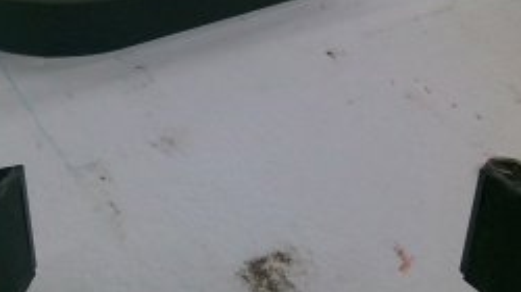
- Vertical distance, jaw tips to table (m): 0.060
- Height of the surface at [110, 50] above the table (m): 0.000
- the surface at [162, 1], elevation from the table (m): 0.023
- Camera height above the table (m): 0.146
